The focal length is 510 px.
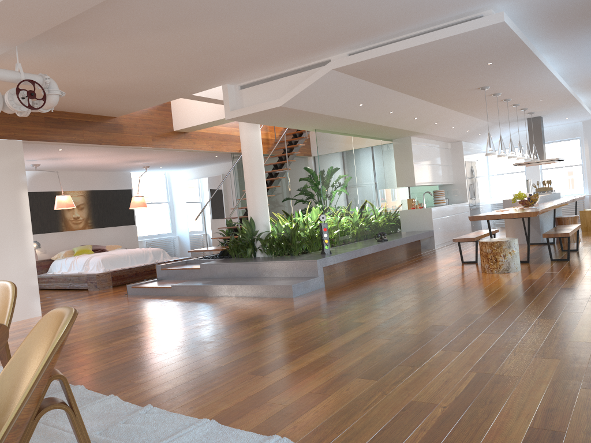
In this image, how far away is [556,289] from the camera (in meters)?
5.00

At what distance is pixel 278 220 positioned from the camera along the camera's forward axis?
989 centimetres

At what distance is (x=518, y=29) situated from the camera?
512cm

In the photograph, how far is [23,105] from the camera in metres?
4.39

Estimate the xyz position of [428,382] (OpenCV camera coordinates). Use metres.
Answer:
(0.74, 0.89, 2.83)

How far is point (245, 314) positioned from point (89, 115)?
13.3ft

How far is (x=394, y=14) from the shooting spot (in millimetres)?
4659

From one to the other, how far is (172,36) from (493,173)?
11786 millimetres

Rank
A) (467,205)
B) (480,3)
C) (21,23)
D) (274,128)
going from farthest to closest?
(467,205)
(274,128)
(480,3)
(21,23)

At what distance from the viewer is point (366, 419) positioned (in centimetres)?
243

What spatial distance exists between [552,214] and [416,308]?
23.0 feet

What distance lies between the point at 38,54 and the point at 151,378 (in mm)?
3251

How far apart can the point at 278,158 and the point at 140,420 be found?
8.98 metres

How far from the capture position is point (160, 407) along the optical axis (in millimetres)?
2863

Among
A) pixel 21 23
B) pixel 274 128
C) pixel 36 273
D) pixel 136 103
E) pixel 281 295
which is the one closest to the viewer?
pixel 21 23

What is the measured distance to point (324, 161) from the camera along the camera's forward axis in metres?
8.17

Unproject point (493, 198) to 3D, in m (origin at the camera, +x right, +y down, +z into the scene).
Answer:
(5.55, -0.66, 14.37)

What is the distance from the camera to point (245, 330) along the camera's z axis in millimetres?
4583

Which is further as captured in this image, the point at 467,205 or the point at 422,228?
the point at 467,205

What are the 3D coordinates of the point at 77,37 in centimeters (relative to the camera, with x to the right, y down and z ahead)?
(-189, -160, 443)

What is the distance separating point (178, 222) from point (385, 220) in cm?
599

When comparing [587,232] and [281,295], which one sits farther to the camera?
[587,232]
